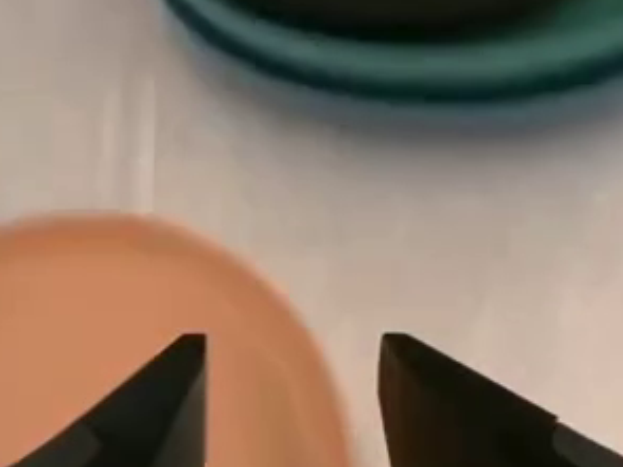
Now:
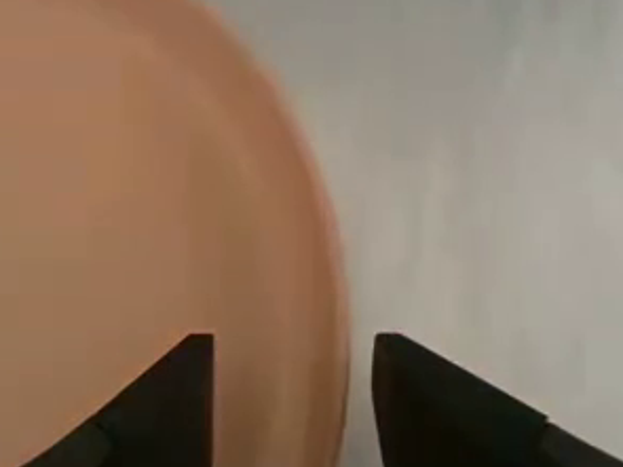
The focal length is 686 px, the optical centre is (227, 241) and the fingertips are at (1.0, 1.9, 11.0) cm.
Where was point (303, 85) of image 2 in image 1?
[339, 323]
